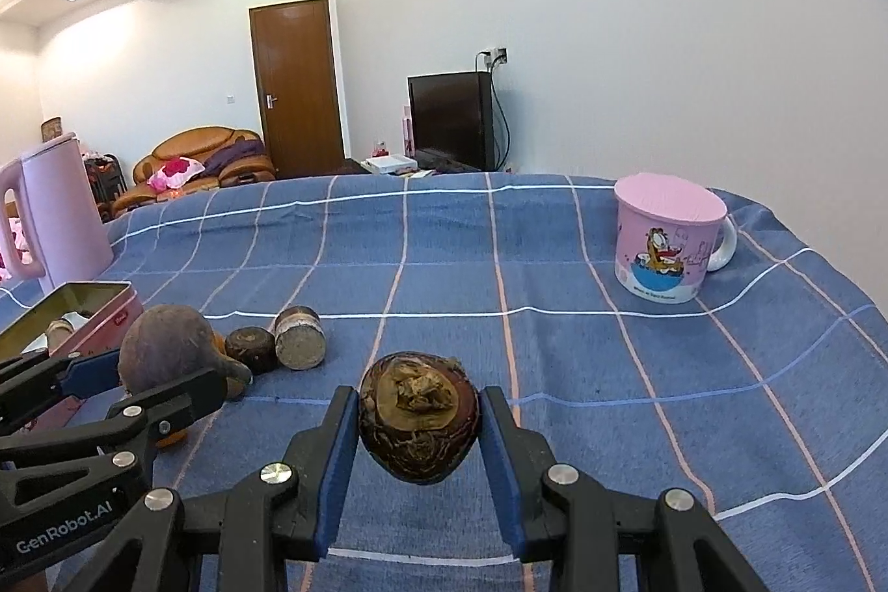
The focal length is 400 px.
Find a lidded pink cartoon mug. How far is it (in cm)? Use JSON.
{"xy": [668, 242], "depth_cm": 25.9}
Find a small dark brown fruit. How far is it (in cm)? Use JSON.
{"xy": [419, 432], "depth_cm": 10.4}
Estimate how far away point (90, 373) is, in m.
0.135
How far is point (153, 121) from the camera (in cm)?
324.6
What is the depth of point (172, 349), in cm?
13.5
